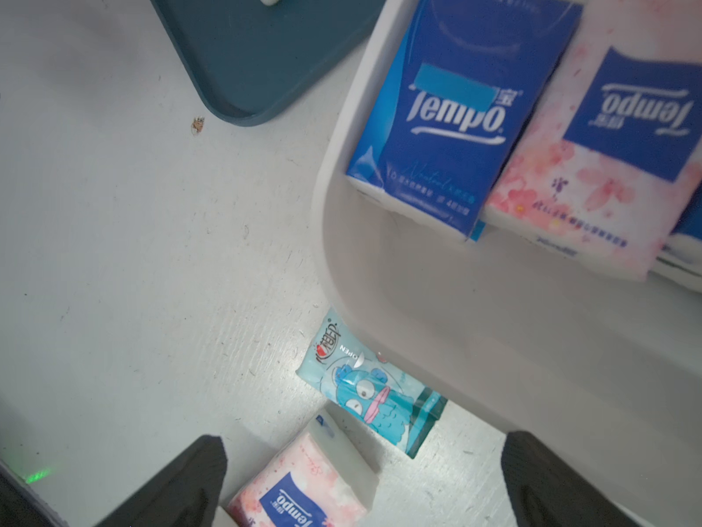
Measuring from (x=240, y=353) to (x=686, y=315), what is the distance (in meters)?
0.227

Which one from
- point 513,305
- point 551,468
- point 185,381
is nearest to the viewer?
point 551,468

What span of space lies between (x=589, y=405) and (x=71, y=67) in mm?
386

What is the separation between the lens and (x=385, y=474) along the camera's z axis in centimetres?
16.7

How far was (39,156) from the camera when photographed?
0.225 m

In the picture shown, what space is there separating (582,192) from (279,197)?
0.143 meters

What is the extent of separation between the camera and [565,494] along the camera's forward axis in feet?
0.217

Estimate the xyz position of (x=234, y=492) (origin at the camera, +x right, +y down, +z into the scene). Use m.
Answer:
(-0.079, 0.143, 0.190)

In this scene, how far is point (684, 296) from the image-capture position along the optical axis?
5.26 inches

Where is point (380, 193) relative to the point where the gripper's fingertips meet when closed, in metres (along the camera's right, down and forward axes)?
(0.011, -0.079, 0.024)

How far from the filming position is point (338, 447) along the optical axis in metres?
0.163

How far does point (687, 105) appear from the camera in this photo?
0.092 meters

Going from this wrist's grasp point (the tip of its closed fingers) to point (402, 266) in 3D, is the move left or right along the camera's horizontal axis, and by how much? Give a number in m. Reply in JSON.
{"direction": "right", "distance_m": 0.027}

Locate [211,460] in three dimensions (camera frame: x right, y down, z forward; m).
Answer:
(-0.040, 0.053, 0.081)

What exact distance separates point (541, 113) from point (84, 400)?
13.13 inches

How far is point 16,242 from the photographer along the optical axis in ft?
0.766

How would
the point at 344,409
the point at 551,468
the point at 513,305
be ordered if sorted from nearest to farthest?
the point at 551,468, the point at 513,305, the point at 344,409

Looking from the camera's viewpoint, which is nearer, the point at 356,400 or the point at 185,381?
the point at 356,400

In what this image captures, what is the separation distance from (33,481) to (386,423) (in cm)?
31.5

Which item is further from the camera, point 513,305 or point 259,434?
point 259,434

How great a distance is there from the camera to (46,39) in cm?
22.1

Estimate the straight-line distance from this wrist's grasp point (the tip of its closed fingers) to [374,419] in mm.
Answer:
63

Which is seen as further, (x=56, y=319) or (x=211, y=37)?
(x=56, y=319)

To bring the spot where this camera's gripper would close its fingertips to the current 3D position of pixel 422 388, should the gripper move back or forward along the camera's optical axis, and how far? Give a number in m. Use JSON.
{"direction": "forward", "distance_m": 0.048}

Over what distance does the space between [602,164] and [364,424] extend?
6.08 inches

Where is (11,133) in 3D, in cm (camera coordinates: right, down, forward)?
(-27.9, -9.9, 23.2)

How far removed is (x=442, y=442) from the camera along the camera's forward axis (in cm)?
16.0
